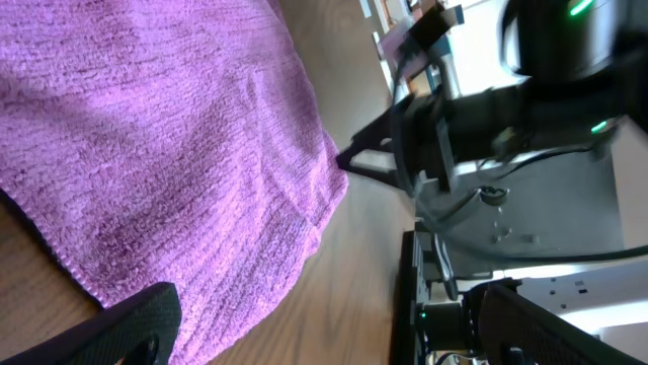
Prompt: Tell me which way, left or right, the TCP should go for the cloth at <172, 177>.
[A] right
[B] left
Response: B

Prompt: Would the gripper still be short of the cloth at <172, 177> after advancing 10 cm in the direction it points?
[A] No
[B] Yes
Response: A

